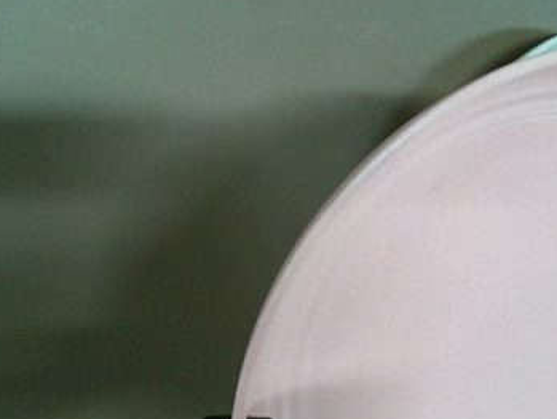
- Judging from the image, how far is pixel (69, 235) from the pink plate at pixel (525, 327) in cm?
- Around 16.2 centimetres.
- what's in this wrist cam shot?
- A close-up of part of a pale pinkish round dish on a dark grey-green surface, with a bit of something light green showing at the top right edge.
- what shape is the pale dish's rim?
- It's curved, like part of a circle.
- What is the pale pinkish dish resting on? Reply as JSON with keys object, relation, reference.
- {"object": "pale pinkish dish", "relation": "on", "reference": "dark grey-green surface"}
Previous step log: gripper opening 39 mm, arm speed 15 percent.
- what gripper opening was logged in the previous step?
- 39 mm
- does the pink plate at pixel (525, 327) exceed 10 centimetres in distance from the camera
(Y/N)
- Y.
